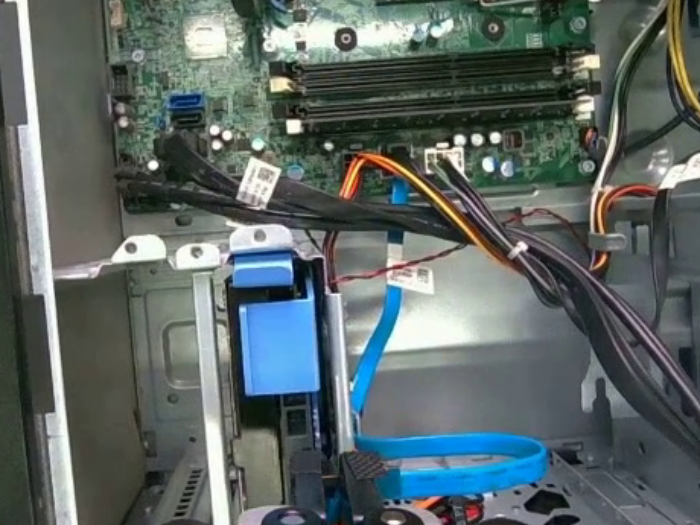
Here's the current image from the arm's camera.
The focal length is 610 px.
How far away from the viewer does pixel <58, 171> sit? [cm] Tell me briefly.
The camera is separated from pixel <58, 171> by 21.2 cm.

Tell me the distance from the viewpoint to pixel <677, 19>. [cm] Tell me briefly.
Along the camera's viewing axis, pixel <677, 19> is 29.9 cm out.

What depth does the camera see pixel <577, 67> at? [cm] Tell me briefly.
Pixel <577, 67> sits 30.1 cm from the camera.

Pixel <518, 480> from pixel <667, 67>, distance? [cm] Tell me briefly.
The Euclidean distance from pixel <518, 480> to pixel <667, 67> measures 22.3 cm.

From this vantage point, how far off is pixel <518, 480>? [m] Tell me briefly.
In this image, the depth of pixel <518, 480> is roughly 0.182 m.

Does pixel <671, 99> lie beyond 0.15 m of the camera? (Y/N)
Y

